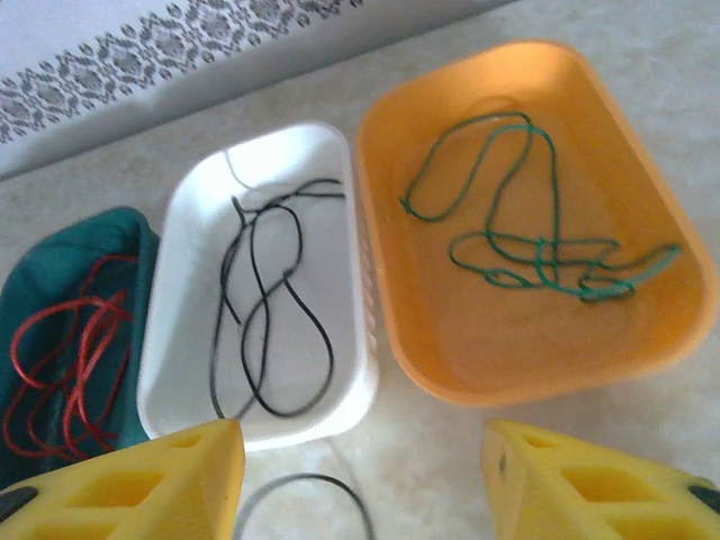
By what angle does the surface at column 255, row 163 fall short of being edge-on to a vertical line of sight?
17°
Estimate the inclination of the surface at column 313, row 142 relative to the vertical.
22°
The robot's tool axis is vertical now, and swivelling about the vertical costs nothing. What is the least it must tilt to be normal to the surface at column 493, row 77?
86°
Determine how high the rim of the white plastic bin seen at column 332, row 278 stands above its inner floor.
0.063 m
